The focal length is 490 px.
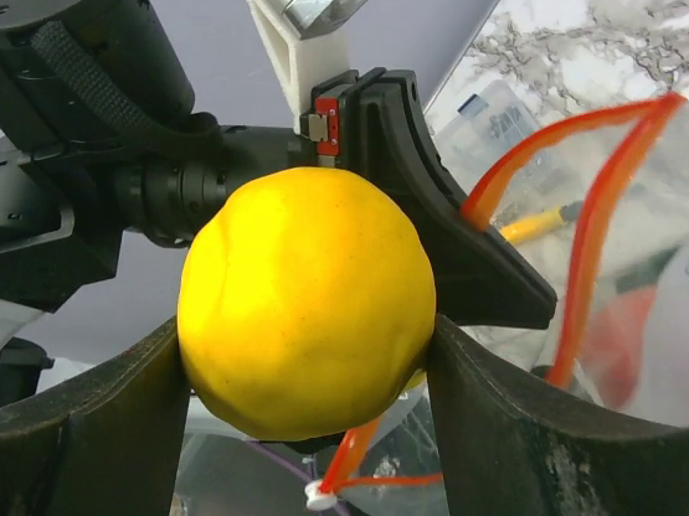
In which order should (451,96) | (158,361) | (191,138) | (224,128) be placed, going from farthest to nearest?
(451,96) > (224,128) > (191,138) > (158,361)

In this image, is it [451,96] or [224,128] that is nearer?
[224,128]

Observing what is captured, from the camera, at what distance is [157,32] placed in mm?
174

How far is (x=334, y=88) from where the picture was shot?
17.5 centimetres

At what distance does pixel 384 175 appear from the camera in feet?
0.614

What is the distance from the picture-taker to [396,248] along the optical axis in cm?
12.5

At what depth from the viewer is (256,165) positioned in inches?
7.90

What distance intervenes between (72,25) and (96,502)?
14.0 centimetres

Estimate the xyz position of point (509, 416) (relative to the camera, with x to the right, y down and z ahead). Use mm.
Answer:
(28, 27, 82)

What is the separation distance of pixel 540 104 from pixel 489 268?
1.240 feet

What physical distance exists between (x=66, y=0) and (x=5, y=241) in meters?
0.114

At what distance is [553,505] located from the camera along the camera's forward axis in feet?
0.221

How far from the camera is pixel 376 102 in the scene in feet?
0.552

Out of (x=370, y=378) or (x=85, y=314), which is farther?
(x=85, y=314)

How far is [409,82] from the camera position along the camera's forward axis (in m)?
0.196

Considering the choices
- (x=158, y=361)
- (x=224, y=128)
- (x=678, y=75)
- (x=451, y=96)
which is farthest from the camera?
(x=451, y=96)

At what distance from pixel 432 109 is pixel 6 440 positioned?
25.44 inches

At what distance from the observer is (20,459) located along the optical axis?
63mm

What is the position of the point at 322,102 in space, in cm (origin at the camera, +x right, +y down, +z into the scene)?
(-0.8, -5.2, 16.4)

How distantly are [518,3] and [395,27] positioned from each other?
0.493 ft

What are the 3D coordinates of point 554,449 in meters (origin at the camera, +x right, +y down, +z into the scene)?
(0.029, 0.026, 0.067)

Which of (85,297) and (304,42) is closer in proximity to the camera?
(304,42)

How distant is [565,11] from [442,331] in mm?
529
